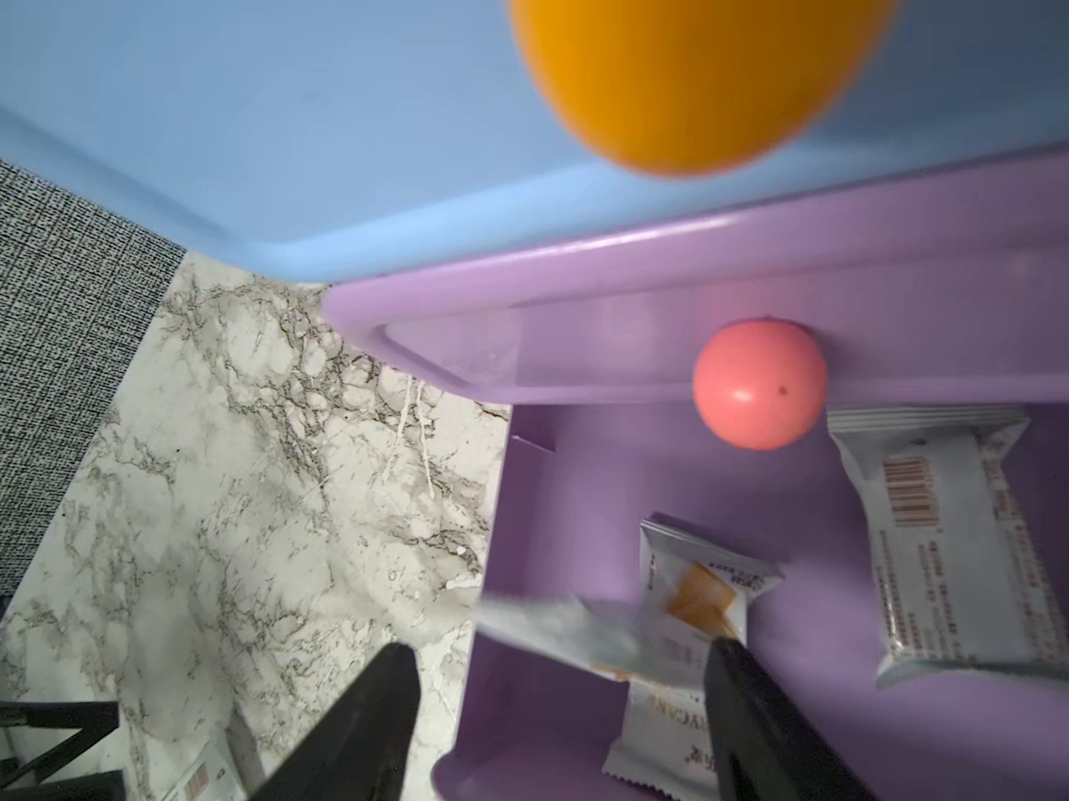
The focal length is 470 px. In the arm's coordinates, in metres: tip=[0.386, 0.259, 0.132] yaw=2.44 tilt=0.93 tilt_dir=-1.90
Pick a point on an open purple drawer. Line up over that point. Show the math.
Open purple drawer: pixel (814, 508)
Spot straight below the gripper: (687, 640)
Offset right in the picture ≈ 0.054 m
Offset up in the picture ≈ 0.044 m
Picture right, in the arm's axes = (cos(yaw), sin(yaw)) = (cos(2.44), sin(2.44)) = (-0.764, 0.645)
Picture up, in the arm's axes = (-sin(yaw), cos(yaw)) = (-0.645, -0.764)
Move = offset right × picture right + offset up × picture up = 0.054 × (-0.764, 0.645) + 0.044 × (-0.645, -0.764) = (-0.070, 0.001) m
Target = tip + move = (0.386, 0.259) + (-0.070, 0.001) = (0.316, 0.260) m
Distance to move = √((-0.070)² + 0.001²) = 0.070 m
Lined up before the move (within 0.02 m)? 0.070 ≥ 0.02, so no
